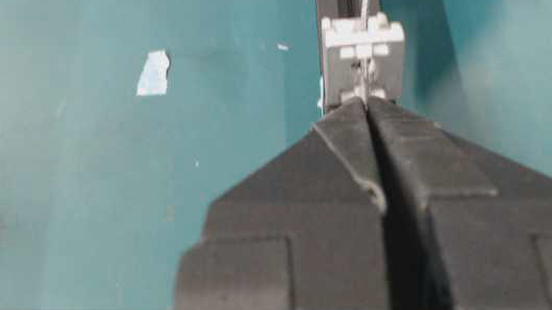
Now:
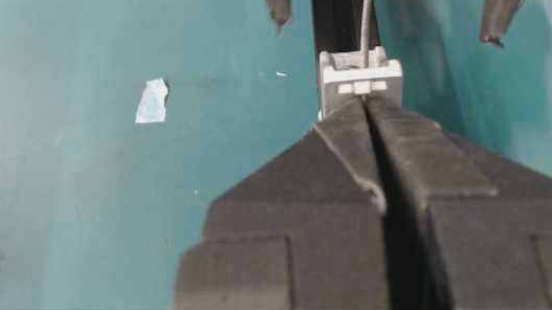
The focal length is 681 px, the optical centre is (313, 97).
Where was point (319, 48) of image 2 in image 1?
[321, 15]
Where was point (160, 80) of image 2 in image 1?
[162, 52]
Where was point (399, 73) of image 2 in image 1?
[401, 38]
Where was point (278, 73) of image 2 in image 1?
[279, 46]
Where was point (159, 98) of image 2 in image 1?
[161, 71]
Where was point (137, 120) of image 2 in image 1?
[139, 93]
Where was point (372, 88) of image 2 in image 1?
[373, 52]
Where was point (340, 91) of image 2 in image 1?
[342, 56]
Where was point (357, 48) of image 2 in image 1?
[359, 14]
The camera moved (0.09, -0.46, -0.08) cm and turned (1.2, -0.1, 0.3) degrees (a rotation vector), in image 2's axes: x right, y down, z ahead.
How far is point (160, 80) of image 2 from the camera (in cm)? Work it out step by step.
Match in image 1: (162, 52)
Lens distortion: small
With the camera's turn undone = (162, 52) rotated by (-1.2, 0.1, -0.3) degrees = (163, 67)
Disparity in y = 67 - 80 = -13 px
Pixels from centre = 67 - 97 = -30 px
Depth = (focal length × move down - pixels from centre × move ahead) / disparity = (681 × (-0.46) - (-30) × (-0.08)) / (-13) = (-313.26 - 2.4) / (-13) = -315.66 / (-13) = 24.3 cm
